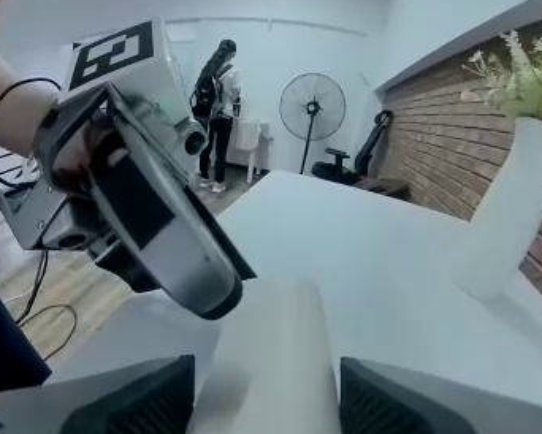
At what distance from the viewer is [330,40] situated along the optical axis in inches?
104.94

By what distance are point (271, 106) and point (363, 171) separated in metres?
1.572

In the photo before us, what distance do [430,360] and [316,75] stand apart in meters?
3.174

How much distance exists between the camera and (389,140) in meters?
2.135

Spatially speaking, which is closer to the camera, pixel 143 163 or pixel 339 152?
pixel 143 163

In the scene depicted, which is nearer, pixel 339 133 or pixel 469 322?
pixel 469 322

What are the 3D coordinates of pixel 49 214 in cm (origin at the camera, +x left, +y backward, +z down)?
(12.8, -11.0, -0.5)

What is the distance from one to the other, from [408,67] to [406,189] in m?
0.909

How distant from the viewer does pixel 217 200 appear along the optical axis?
2.469 m

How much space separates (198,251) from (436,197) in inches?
50.66

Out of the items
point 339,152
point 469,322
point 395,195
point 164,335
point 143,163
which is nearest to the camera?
point 143,163

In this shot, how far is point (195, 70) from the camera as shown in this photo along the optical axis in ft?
10.485

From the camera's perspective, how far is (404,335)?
190 millimetres

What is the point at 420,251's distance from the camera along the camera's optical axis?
0.358 metres

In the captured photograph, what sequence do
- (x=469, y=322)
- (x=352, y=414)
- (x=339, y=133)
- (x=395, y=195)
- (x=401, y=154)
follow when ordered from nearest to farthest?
(x=352, y=414) → (x=469, y=322) → (x=395, y=195) → (x=401, y=154) → (x=339, y=133)

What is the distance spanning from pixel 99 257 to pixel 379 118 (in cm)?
266.8

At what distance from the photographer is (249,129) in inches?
110.26

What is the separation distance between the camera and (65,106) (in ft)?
0.327

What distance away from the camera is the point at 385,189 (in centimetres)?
154.0

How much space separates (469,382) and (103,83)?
333mm

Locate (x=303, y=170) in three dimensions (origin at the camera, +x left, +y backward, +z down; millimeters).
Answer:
(-435, -3195, -630)

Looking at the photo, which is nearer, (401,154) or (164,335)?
(164,335)

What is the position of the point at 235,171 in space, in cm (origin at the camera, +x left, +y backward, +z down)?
(48.3, -323.9, -62.1)
